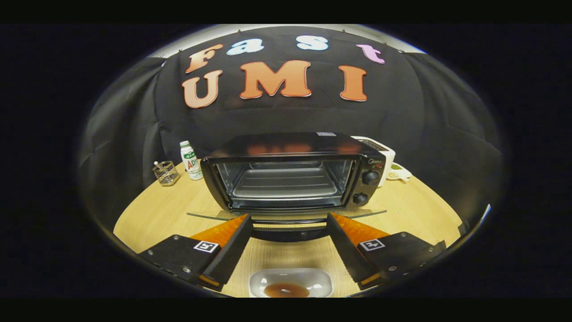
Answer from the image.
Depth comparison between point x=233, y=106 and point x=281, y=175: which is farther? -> Point x=233, y=106.
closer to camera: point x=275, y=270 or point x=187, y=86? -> Point x=275, y=270.
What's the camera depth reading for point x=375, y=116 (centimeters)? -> 75.4 centimetres.
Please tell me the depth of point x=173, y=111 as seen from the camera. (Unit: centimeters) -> 73.6 centimetres.
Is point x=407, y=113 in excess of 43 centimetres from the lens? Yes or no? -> Yes.
